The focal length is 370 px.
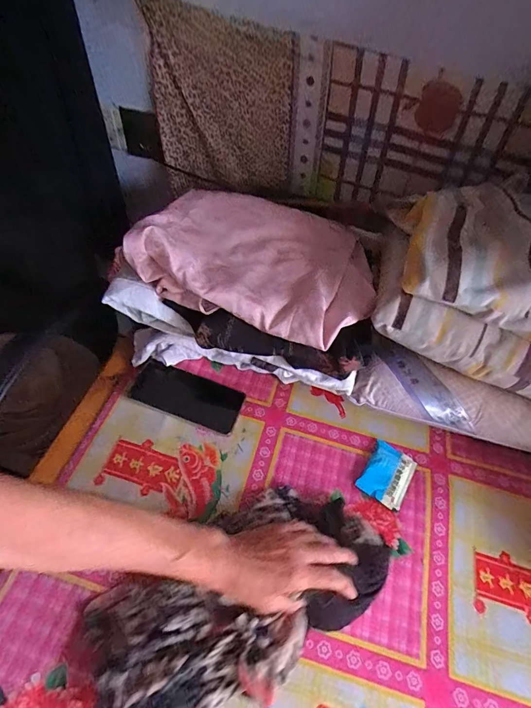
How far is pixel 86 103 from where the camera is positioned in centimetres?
55.8

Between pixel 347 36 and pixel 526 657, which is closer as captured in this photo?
pixel 526 657

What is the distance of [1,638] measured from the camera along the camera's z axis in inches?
15.42

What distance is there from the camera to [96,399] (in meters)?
0.57

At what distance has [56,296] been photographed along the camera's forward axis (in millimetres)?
988

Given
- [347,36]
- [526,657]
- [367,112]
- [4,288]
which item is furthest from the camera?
[4,288]

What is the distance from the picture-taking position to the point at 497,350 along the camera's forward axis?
47.8 cm

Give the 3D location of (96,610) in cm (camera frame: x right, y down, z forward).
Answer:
(-18.5, 28.1, 41.0)

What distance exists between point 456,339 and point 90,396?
526mm

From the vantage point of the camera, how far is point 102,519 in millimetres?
316

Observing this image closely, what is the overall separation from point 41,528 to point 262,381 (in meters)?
0.38

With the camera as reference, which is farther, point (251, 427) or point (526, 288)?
point (251, 427)

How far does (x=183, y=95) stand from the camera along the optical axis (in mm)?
692

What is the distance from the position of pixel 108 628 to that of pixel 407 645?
0.33 metres

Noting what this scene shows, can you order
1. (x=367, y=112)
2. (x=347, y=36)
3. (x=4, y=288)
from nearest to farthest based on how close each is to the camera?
(x=347, y=36) < (x=367, y=112) < (x=4, y=288)

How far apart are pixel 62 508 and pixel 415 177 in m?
0.73

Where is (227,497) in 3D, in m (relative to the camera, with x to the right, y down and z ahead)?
(-0.051, 0.191, 0.499)

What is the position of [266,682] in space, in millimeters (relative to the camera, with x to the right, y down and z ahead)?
(1, 325, 371)

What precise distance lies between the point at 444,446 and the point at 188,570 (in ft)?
1.34

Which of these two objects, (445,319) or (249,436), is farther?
(249,436)

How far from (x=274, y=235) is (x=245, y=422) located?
29.5 centimetres

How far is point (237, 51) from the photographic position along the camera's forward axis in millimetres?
640

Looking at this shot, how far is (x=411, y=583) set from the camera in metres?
0.46
